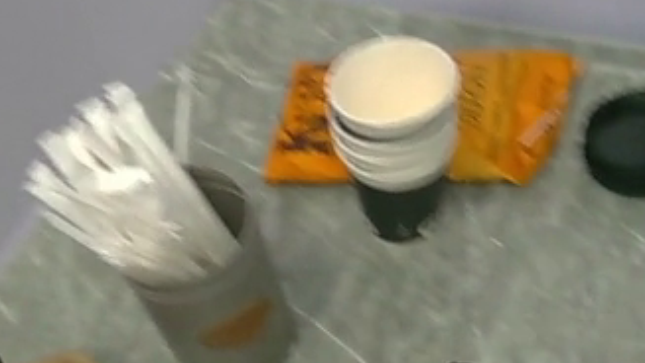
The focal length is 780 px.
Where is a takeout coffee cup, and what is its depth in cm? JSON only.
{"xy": [395, 83], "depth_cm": 54.5}
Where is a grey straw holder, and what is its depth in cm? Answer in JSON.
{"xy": [227, 326], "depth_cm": 54.8}
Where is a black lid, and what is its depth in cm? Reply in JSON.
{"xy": [644, 135], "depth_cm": 63.2}
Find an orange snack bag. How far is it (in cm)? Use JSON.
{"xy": [517, 93], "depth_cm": 70.6}
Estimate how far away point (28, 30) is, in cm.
70.6
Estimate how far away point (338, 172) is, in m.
0.702
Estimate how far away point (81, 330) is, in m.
0.695
